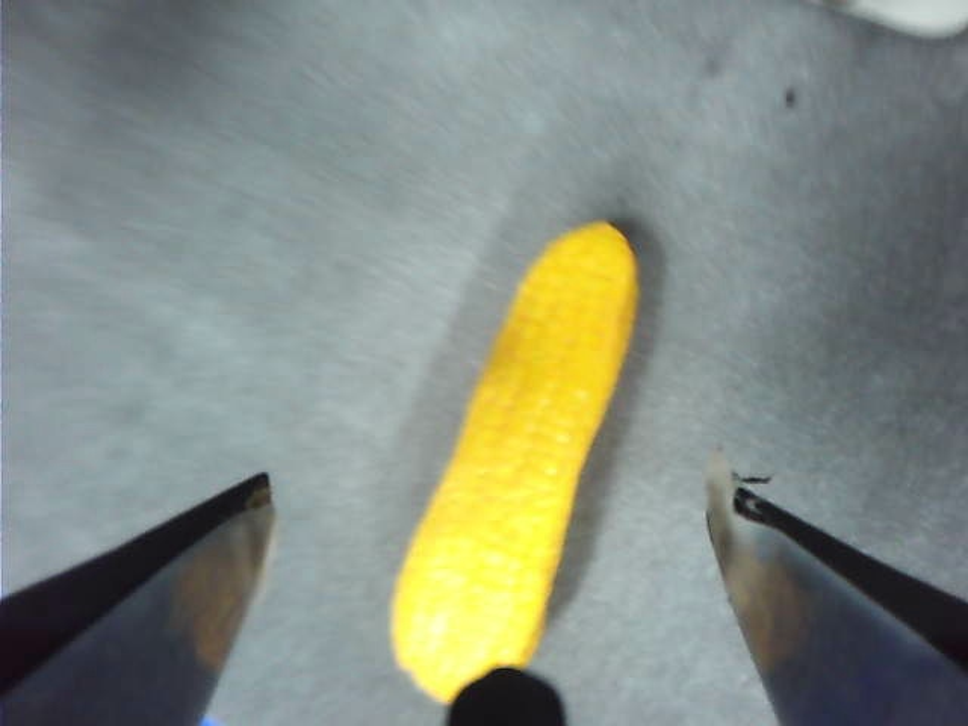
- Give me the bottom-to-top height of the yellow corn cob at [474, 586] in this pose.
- About 0.041 m.
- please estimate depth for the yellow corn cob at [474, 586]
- About 0.174 m.
